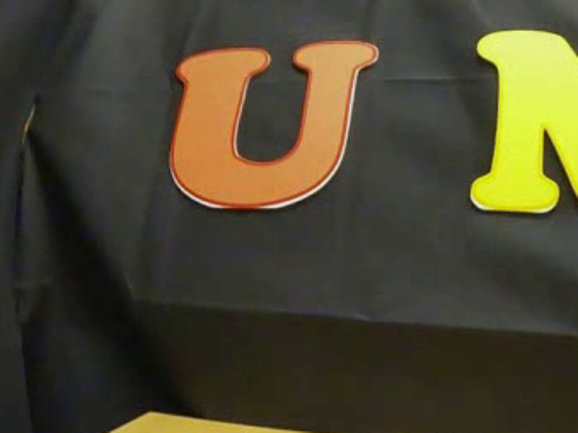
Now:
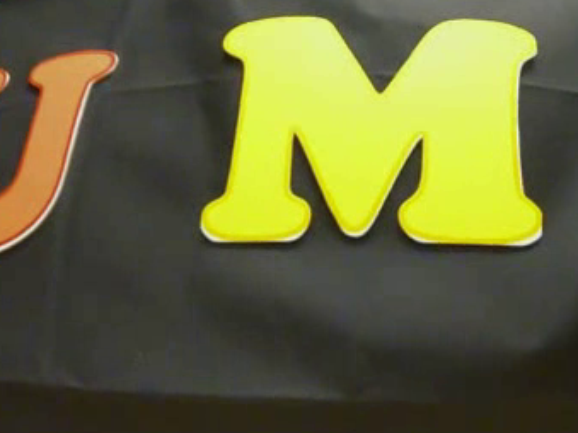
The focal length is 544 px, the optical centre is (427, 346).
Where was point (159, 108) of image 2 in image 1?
[423, 97]
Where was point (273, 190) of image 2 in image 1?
[530, 172]
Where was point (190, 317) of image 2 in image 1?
[464, 269]
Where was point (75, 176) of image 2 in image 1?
[355, 148]
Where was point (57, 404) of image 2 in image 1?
[337, 335]
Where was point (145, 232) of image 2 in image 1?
[422, 198]
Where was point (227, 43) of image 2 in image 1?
[480, 49]
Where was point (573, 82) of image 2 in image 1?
out of view
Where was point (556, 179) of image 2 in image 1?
out of view
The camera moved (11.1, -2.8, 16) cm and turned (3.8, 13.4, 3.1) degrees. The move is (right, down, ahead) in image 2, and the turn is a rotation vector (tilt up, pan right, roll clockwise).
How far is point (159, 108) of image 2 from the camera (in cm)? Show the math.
Match in image 1: (423, 97)
Lens distortion: too large to triangulate
Estimated depth ≈ 46.3 cm
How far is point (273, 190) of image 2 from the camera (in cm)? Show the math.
Match in image 1: (530, 172)
Lens distortion: too large to triangulate
Estimated depth ≈ 48.4 cm
